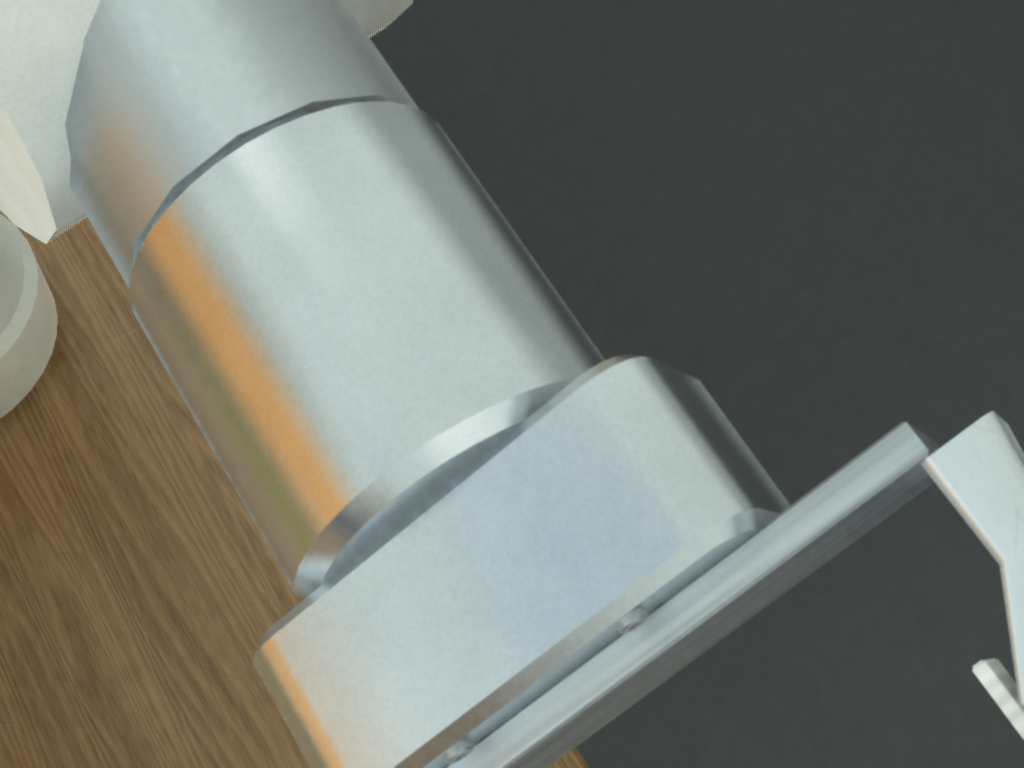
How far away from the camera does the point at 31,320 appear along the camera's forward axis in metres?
0.598

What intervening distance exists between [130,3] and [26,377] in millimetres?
362

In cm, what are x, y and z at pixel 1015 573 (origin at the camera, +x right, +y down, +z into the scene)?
(6.9, 2.6, 21.8)

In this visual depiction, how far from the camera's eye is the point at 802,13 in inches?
65.10

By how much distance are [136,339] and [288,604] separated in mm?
136

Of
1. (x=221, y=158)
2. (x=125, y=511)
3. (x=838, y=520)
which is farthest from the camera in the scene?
(x=125, y=511)

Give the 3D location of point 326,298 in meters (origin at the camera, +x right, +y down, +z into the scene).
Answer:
(-0.028, -0.013, 0.243)

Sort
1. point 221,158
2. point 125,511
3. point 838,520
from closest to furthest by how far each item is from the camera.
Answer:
point 838,520 → point 221,158 → point 125,511

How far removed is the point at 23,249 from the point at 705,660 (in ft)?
2.531

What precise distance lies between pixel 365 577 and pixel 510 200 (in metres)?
1.299

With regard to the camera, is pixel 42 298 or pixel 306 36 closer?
pixel 306 36

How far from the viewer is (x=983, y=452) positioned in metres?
0.221

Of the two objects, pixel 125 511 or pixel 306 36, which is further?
pixel 125 511

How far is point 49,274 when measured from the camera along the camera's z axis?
0.648m

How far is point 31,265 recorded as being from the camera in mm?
608

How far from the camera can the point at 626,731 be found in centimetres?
121.9

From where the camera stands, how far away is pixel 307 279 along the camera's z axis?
0.245m

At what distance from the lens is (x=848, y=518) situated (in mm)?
228

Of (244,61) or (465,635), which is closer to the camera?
(465,635)

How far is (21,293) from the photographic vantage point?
1.961ft

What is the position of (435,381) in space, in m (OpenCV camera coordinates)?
(-0.011, 0.000, 0.236)

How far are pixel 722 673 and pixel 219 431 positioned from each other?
1.033 metres

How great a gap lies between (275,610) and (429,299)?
1.101 ft
